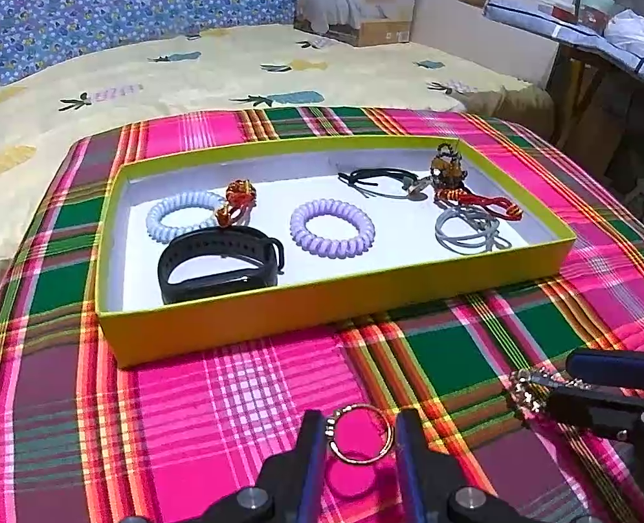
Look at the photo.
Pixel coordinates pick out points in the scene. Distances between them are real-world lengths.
What is the distance between the spot at [333, 39] and the spot at [417, 321], measured point to point? -> approx. 57.7 in
Quick check: how far is the spot at [514, 311] from the spot at [103, 154]? -> approx. 14.4 in
Less than 4.6 in between the lens and the spot at [193, 260]? Yes or no? -> no
